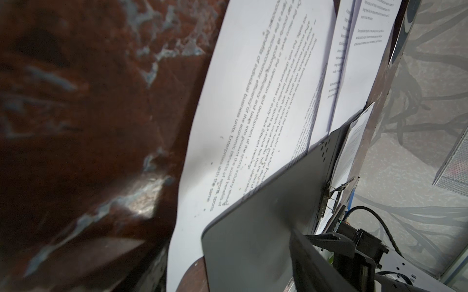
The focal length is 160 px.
Q1. I need the approach-axis distance from the fingertips to the spine clip @ (x=326, y=199). (Unit: cm) Return JSON.
A1. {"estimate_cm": 17.7}

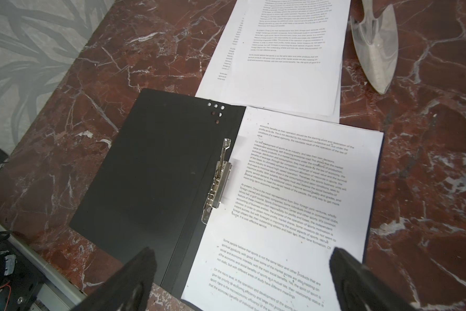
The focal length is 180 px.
Q2. I need the approach-axis distance from the fingertips to the sheet @ (x=295, y=192). (Unit: cm) Return JSON.
A2. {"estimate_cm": 15.0}

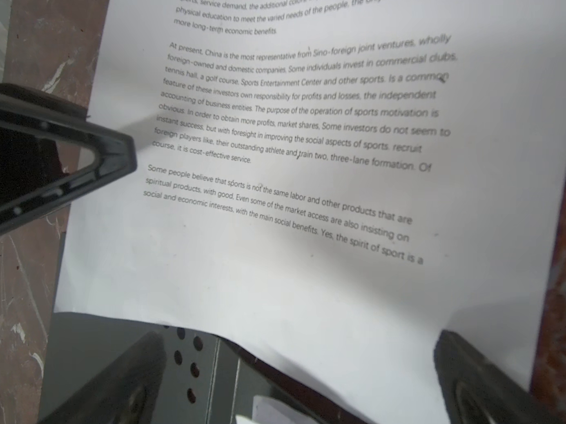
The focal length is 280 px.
Q3. I need the approach-axis distance from the fingertips to the files @ (x=318, y=109). (Unit: cm) Return JSON.
A3. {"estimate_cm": 6.6}

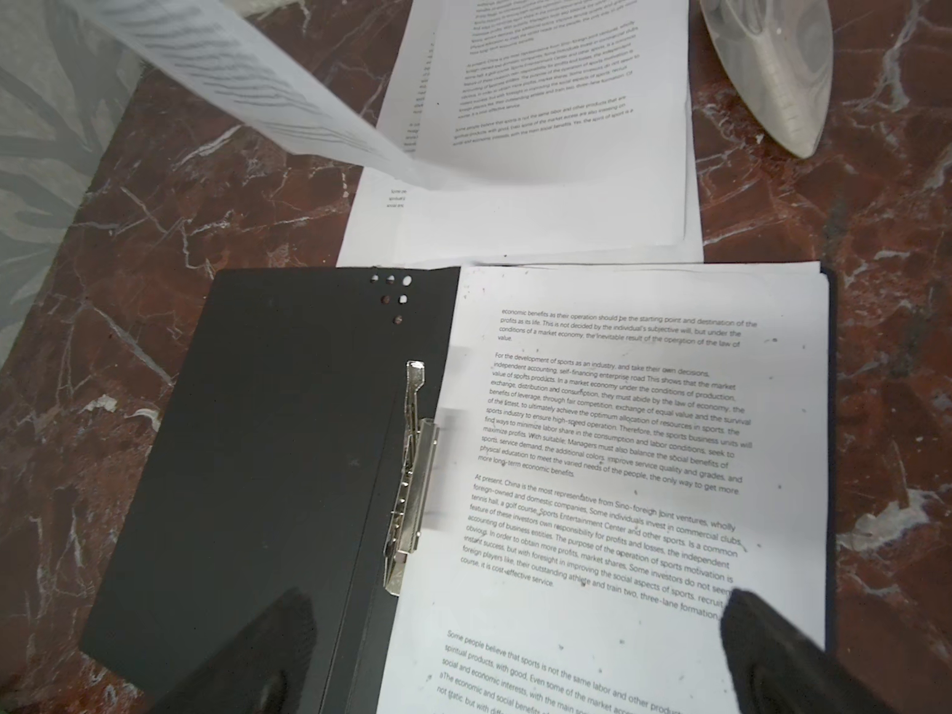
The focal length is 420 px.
Q4. I need the approach-axis distance from the fingertips to the folder @ (x=271, y=460). (Unit: cm) Return JSON.
A4. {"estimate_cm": 19.0}

